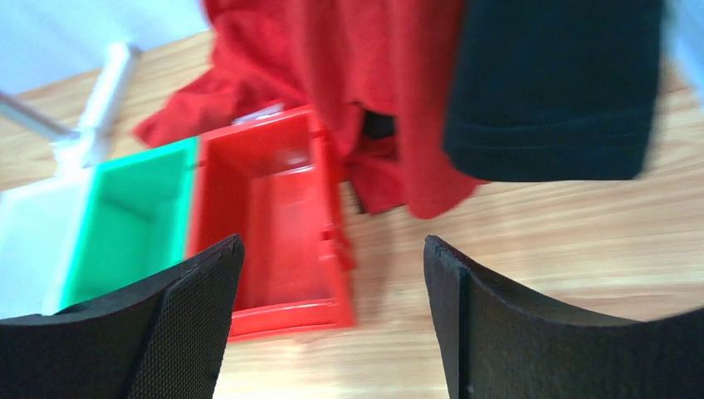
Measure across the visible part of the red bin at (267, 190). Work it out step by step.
Actual size ≈ 17.9 cm
Edge pixels: (247, 123), (284, 331)
Apparent size = sqrt((284 - 247)^2 + (331 - 123)^2) = 211 px
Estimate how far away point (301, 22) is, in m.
0.166
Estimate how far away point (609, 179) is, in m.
0.103
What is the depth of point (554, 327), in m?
0.056
